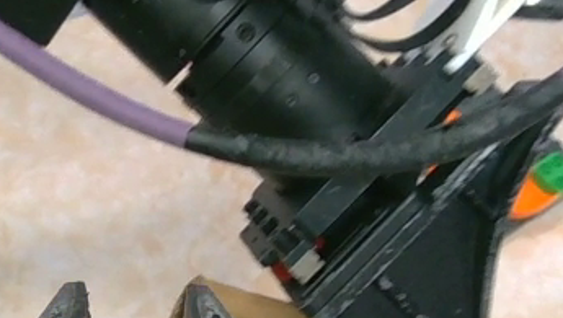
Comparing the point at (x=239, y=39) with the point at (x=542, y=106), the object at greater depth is the point at (x=239, y=39).
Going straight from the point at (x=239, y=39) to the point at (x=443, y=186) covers 7.6 cm.
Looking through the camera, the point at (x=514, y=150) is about 22.0 cm away.
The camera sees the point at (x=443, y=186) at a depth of 21.7 cm.
